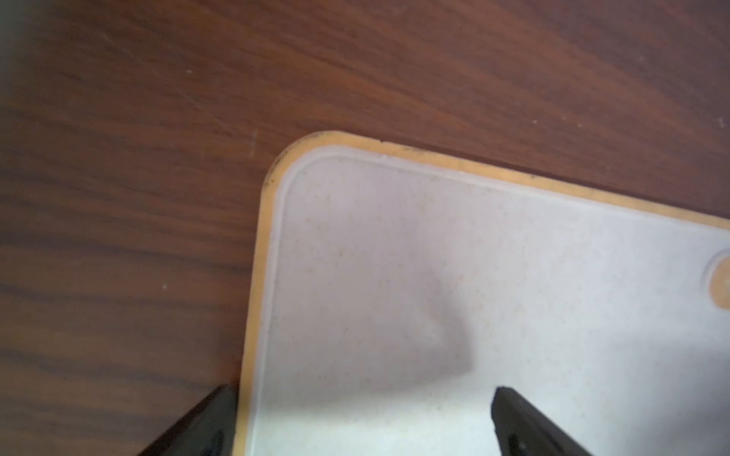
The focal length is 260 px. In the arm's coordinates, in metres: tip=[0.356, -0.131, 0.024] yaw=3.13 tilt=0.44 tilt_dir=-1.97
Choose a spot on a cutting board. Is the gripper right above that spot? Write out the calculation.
Cutting board: pixel (447, 277)
Spot straight below the gripper: (361, 373)
Error right in the picture ~ 0.036 m
Error up in the picture ~ 0.035 m
Picture right, in the arm's axes = (cos(yaw), sin(yaw)) = (cos(3.13), sin(3.13)) = (-1.000, 0.012)
Picture up, in the arm's axes = (-sin(yaw), cos(yaw)) = (-0.012, -1.000)
Move = error right * picture right + error up * picture up = 0.036 * (-1.000, 0.012) + 0.035 * (-0.012, -1.000) = (-0.036, -0.035) m
Target = tip + move = (0.356, -0.131) + (-0.036, -0.035) = (0.320, -0.166) m
Distance to move = sqrt((-0.036)**2 + (-0.035)**2) = 0.050 m
Lined up (within 0.02 m)? 0.050 >= 0.02, so no
